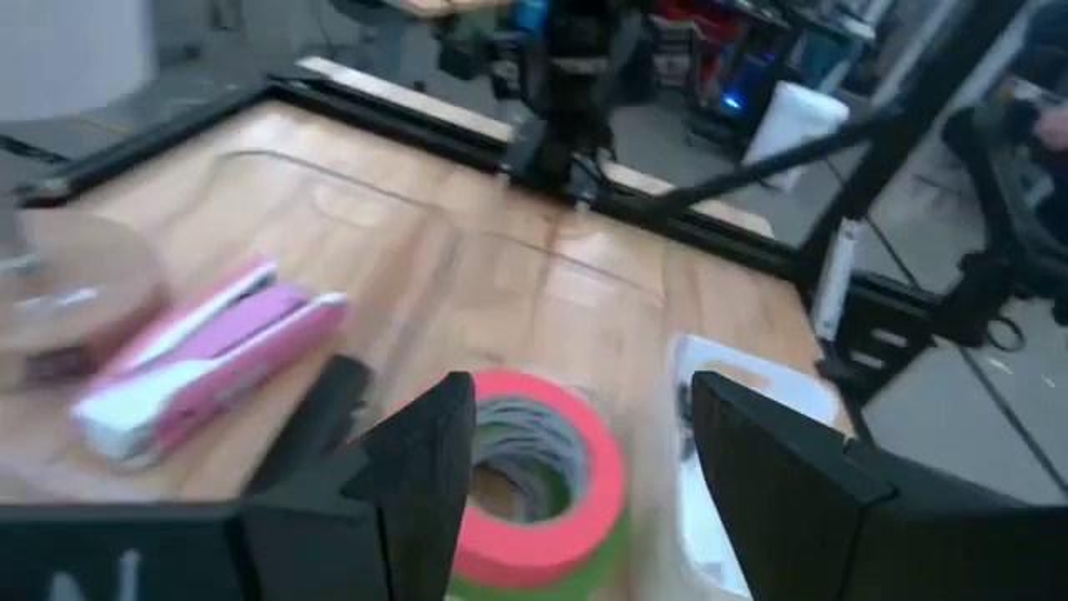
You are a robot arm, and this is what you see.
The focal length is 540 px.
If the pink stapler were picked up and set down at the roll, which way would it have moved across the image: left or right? right
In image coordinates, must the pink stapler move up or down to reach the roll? down
